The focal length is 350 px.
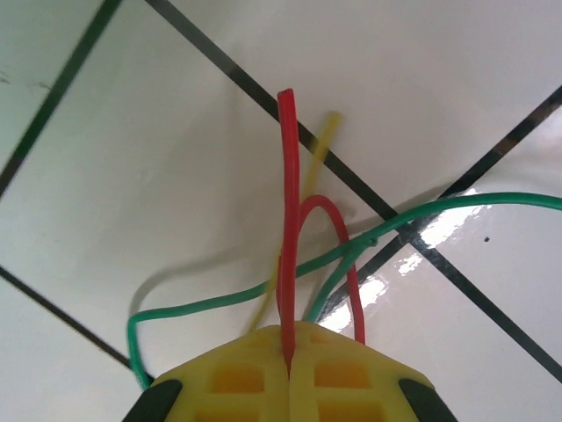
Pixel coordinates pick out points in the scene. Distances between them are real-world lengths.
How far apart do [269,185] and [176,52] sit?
4.3cm

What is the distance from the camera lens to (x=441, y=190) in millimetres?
97

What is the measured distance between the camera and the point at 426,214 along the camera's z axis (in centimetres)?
9.9

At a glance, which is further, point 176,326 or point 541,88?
point 176,326

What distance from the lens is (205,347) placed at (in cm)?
11.9

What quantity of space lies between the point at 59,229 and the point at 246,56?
79 millimetres

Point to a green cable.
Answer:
(420,210)

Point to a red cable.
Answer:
[288,202]

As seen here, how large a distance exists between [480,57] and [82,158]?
112mm

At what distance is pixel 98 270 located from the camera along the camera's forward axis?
113mm

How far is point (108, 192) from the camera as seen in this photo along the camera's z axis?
4.11 inches

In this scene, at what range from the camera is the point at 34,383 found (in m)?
0.13

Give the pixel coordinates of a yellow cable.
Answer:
(321, 141)

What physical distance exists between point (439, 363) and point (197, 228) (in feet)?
0.30

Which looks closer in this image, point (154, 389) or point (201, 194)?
point (154, 389)

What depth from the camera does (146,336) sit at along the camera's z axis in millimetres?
119

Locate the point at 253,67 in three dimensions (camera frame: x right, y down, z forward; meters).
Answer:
(-0.007, -0.039, 0.091)

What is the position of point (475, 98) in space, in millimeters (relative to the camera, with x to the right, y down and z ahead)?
(51, -30, 89)

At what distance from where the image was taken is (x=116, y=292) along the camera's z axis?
0.377 feet

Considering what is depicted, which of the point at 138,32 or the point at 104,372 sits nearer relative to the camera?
the point at 138,32
